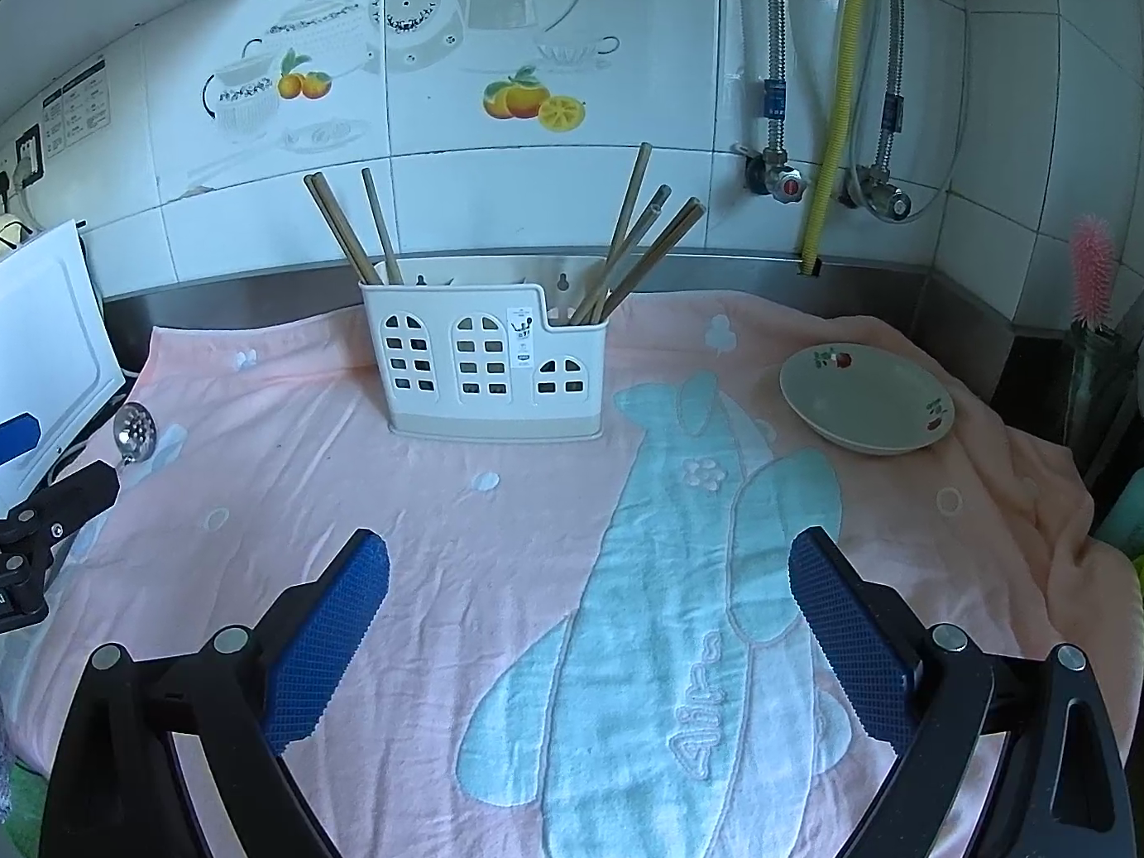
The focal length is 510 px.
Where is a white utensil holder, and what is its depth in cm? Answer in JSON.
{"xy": [478, 357], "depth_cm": 38.9}
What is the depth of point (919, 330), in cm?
55.5
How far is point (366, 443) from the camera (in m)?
0.424
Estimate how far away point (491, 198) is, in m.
0.489
